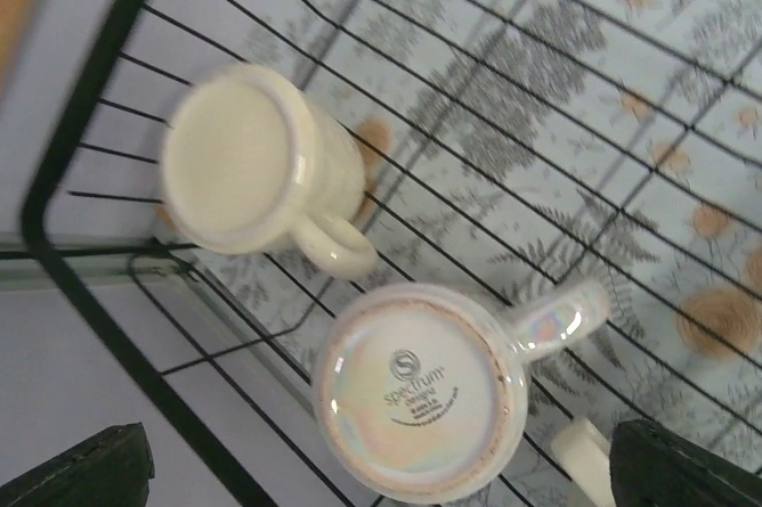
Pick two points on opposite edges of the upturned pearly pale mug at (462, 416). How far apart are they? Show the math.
True span ≈ 7.6 cm
Opposite edges: (459, 292), (464, 497)
Span in pixels = √((464 - 459)² + (497 - 292)²) = 205 px
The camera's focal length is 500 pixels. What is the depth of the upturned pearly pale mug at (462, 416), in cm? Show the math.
Distance from the camera = focal length × true span / span in pixels = 500 × 7.6 / 205 = 18.5 cm
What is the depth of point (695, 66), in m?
0.27
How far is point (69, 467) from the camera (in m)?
0.07
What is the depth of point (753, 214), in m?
0.26
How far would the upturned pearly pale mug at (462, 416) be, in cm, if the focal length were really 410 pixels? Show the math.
Distance from the camera = focal length × true span / span in pixels = 410 × 7.6 / 205 = 15.2 cm
